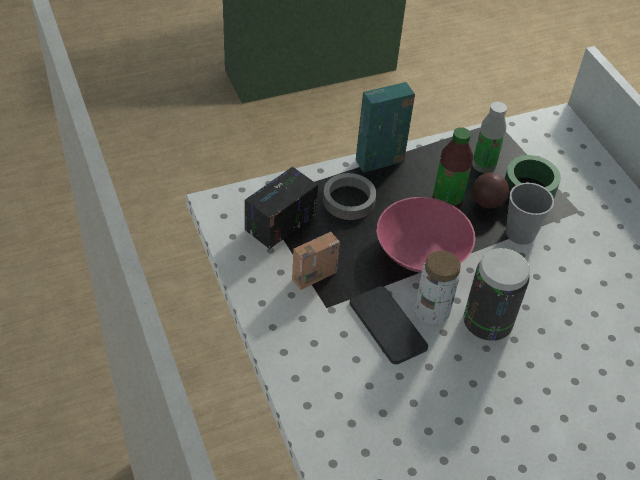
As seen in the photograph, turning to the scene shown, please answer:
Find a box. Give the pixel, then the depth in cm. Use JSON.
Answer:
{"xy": [280, 207], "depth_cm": 161.5}

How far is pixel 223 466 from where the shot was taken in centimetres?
239.5

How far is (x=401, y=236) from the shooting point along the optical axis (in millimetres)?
1686

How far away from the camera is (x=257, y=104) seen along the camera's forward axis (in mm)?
3324

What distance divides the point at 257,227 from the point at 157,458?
0.516 m

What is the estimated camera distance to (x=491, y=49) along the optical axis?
3.606 metres

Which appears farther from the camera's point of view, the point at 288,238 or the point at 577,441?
the point at 288,238

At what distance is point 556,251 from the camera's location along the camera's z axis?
1689mm

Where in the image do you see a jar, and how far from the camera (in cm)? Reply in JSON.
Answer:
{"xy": [437, 287], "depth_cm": 148.7}

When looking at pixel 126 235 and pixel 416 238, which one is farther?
pixel 416 238

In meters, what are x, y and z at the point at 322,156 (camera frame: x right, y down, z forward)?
(0.008, -0.283, 3.166)

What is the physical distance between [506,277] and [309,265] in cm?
32.7

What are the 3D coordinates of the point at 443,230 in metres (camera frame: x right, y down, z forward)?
(0.223, -0.017, 1.692)

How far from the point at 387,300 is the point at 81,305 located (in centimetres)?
138.3

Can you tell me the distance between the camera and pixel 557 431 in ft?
4.738

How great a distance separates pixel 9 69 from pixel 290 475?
188.8 centimetres

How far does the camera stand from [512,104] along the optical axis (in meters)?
3.396

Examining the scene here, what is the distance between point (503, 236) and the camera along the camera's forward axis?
170.6cm

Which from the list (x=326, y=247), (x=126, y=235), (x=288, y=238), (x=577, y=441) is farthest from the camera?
(x=288, y=238)
